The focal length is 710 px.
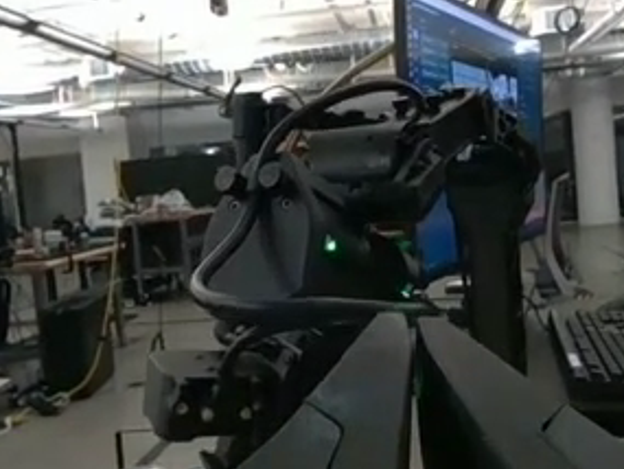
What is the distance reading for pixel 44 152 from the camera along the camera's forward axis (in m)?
5.919

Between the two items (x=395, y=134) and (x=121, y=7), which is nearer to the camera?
(x=395, y=134)

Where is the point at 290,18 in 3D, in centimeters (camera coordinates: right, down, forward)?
(-16.5, -169.2, 554.5)

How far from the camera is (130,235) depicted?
6134 millimetres

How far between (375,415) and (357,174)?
1.043 ft

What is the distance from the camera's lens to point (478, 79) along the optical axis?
118.0cm

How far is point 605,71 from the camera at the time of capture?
539.4 cm

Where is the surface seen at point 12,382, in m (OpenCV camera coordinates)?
(-1.757, 0.866, 4.266)

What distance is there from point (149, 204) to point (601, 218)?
373.9 cm

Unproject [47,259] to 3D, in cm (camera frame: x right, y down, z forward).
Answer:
(-175.9, 16.5, 482.1)

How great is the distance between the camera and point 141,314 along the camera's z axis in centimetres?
602.4

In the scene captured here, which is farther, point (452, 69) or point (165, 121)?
point (165, 121)

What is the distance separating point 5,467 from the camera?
3.373m

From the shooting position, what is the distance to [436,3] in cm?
101.3

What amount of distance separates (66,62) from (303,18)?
1985mm

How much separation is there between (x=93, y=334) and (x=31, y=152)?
2043mm

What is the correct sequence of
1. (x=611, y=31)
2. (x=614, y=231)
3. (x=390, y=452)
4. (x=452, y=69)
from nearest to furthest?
(x=390, y=452) → (x=452, y=69) → (x=611, y=31) → (x=614, y=231)

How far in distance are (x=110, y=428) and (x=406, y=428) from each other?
3.993m

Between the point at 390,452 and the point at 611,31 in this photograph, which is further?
the point at 611,31

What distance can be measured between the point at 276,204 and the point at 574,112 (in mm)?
5688

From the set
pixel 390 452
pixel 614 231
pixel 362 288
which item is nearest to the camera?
pixel 390 452

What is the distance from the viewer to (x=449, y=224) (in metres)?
1.016

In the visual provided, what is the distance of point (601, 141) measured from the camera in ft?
18.091
